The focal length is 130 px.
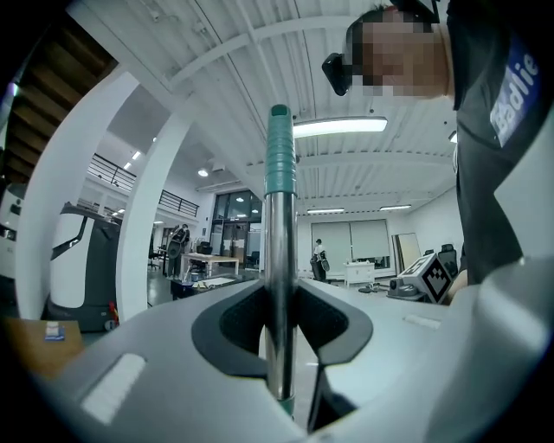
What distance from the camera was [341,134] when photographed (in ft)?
5.37

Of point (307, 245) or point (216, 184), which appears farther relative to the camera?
point (216, 184)

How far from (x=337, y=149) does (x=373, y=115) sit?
0.79 metres

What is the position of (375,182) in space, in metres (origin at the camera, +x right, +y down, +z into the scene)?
(2.410, -0.871, 2.811)

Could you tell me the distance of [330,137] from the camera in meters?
1.71

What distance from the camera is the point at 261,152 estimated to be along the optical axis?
83.63 inches

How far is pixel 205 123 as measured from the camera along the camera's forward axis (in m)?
1.30

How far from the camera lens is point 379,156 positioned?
5.987 feet

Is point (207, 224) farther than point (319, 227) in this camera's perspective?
Yes

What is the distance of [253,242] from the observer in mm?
6313

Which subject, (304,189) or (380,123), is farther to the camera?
(304,189)

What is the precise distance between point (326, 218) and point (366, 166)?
11.379 ft

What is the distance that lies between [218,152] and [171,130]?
0.88m

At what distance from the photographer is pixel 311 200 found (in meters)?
3.99

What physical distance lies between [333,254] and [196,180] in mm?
8510

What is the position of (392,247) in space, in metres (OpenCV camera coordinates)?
(4.766, 1.294, 4.430)

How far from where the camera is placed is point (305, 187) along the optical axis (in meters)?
3.29
